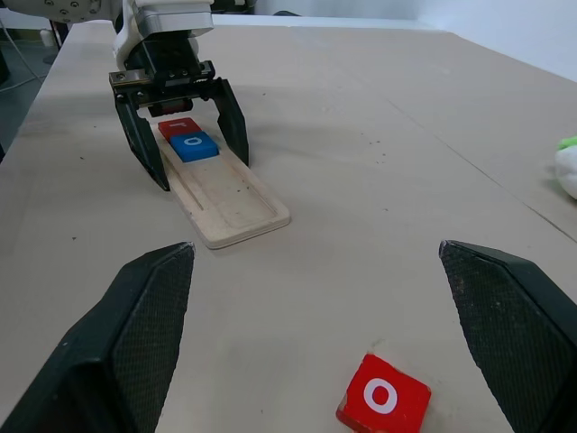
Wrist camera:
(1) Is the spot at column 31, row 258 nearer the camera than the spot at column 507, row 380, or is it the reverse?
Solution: the spot at column 507, row 380
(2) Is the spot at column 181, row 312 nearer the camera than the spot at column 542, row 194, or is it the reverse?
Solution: the spot at column 181, row 312
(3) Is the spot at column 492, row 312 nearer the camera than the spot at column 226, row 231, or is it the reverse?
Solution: the spot at column 492, row 312
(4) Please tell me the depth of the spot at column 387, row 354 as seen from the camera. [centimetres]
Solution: approx. 16.5cm
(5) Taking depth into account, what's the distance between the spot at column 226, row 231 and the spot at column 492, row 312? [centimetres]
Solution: approx. 16.1cm
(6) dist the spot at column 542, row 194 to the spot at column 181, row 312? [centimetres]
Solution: approx. 29.8cm
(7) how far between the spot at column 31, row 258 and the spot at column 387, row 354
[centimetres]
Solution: approx. 19.7cm
